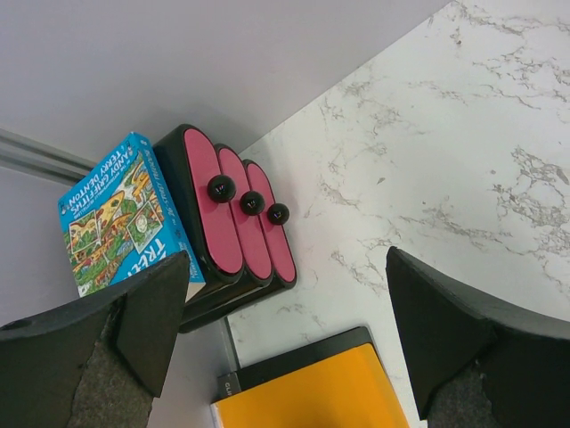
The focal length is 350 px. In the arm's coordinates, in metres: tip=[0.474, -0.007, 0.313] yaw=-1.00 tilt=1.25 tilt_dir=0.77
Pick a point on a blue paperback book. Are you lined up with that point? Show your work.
Blue paperback book: at (121, 226)
Spot straight below the gripper: (425, 302)
Offset right in the picture ≈ -0.243 m
Offset up in the picture ≈ 0.071 m
Picture right, in the arm's axes = (cos(yaw), sin(yaw)) = (cos(-1.00), sin(-1.00)) = (0.540, -0.841)
Picture up, in the arm's axes = (-sin(yaw), cos(yaw)) = (0.841, 0.540)
Move = offset right × picture right + offset up × picture up = -0.243 × (0.540, -0.841) + 0.071 × (0.841, 0.540) = (-0.072, 0.243) m
Goal = tip + move = (0.474, -0.007) + (-0.072, 0.243) = (0.402, 0.236) m
Length of the move = √((-0.072)² + 0.243²) = 0.253 m
Lined up (within 0.02 m)? 0.253 ≥ 0.02, so no
